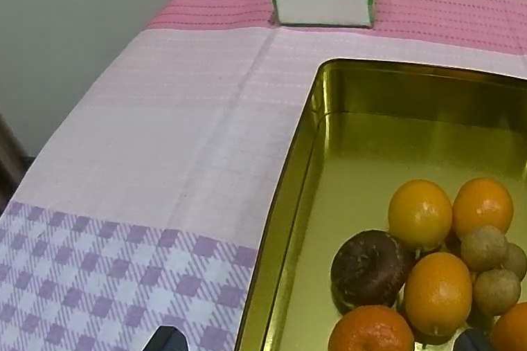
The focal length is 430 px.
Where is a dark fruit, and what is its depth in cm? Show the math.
Location: (372, 264)
Edges: (335, 254), (401, 287)
Apparent size = sqrt((401 - 335)^2 + (287 - 254)^2) = 74 px
Physical size ≈ 3.8 cm
Distance from the camera = focal length * physical size / apparent size = 430 * 3.8 / 74 = 22.1 cm
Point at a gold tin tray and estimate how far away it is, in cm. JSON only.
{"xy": [376, 126], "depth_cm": 29.8}
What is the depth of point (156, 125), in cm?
31.8
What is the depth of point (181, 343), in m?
0.11
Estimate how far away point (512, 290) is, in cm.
18.8
